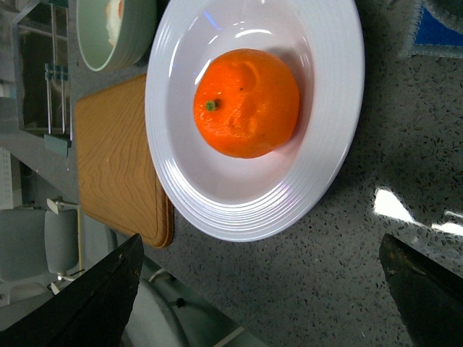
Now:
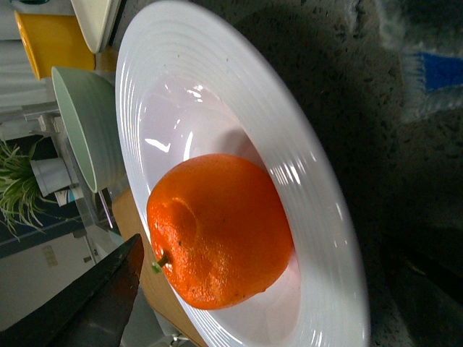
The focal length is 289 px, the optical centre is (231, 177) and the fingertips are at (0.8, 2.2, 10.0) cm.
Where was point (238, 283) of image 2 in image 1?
[268, 127]
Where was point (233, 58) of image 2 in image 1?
out of view
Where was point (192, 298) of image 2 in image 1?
[225, 134]
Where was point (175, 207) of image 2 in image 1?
[244, 67]
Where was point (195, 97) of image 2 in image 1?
[262, 11]
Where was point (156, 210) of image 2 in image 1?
[223, 67]
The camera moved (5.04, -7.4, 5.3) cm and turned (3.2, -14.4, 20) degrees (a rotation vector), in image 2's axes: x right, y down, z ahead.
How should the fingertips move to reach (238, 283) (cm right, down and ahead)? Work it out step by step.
In image 1: (268, 127)
Lens distortion: small
With the camera's turn undone = (268, 127) rotated by (-3.2, 14.4, -20) degrees = (326, 118)
Shift in y = 118 - 283 = -165 px
Pixels from centre = 118 - 177 = -59 px
Depth = (focal length * move down - pixels from centre * move ahead) / shift = (289 * (-7.4) - (-59) * 5.3) / (-165) = (-2138.6 - (-312.7)) / (-165) = -1825.9 / (-165) = 11.1 cm
Right of the camera = (x - centre x) * depth / focal length = (238 - 231) * 11.1 / 289 = 0.3 cm
Down from the camera = (y - centre y) * depth / focal length = (283 - 177) * 11.1 / 289 = 4.1 cm
Offset = (right, down, depth) - fingertips = (0.3, 4.1, 11.1) - (0.8, 2.2, 10.0) = (-0.5, 1.9, 1.1) cm
Between the fingers? no
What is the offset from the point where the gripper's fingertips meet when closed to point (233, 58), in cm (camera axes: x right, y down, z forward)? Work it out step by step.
In image 1: out of view, so can't triangulate
Depth by eye ≈ 8.9 cm
Right of the camera = (x - centre x) * depth / focal length = (233 - 231) * 8.9 / 289 = 0.1 cm
Down from the camera = (y - centre y) * depth / focal length = (58 - 177) * 8.9 / 289 = -3.7 cm
Offset = (right, down, depth) - fingertips = (0.1, -3.7, 8.9) - (0.8, 2.2, 10.0) = (-0.7, -5.9, -1.1) cm
Between the fingers? no
